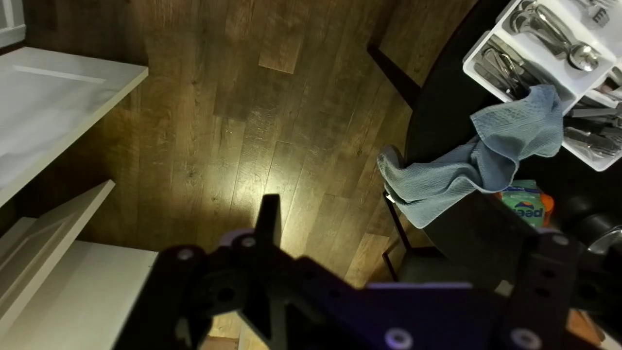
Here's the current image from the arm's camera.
Q1. What distance is point x=136, y=177 from the camera at (m)? Answer in JSON.
A1. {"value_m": 1.55}

Q2. Determine whether point x=335, y=307 or the wood floor near x=209, y=122 is closer to the camera. Answer in JSON.
A2. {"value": "point x=335, y=307"}

Q3. Which lies at the greater depth: point x=189, y=232 or point x=216, y=143? Answer in JSON.
A3. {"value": "point x=189, y=232"}

Q4. Identify whichever of point x=441, y=290 and point x=556, y=335 lies farther from the camera. Answer in JSON.
A4. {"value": "point x=441, y=290"}

Q5. I want to know how far point x=24, y=16 is from the camera. [m] Answer in JSON.
A5. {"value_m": 1.19}

Q6. How far do you reckon point x=216, y=143 is from the wood floor near x=209, y=122 (m)? Answer in JSON.
A6. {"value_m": 0.10}

